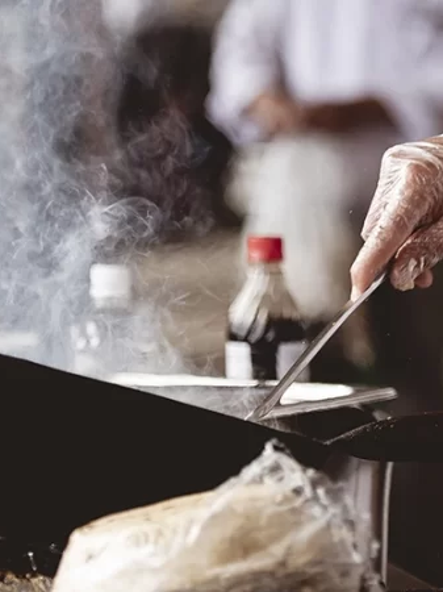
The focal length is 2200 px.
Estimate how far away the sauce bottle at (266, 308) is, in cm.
194.8
